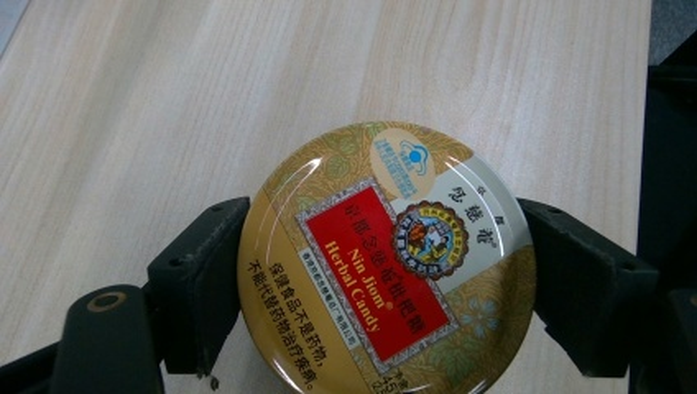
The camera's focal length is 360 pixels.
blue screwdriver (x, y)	not visible
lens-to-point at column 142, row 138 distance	12.1cm
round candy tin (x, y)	column 387, row 265
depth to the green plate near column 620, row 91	green plate not found
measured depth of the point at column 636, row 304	6.4cm
